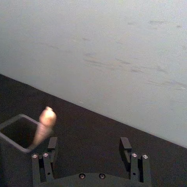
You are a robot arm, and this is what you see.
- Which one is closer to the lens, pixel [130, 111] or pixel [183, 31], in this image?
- Pixel [183, 31].
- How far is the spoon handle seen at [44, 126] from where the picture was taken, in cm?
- About 19.5 centimeters.
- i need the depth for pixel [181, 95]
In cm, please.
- About 38.9 centimeters.
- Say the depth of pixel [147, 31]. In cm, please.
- About 37.2 centimeters.
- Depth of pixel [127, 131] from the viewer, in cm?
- About 43.8 centimeters.
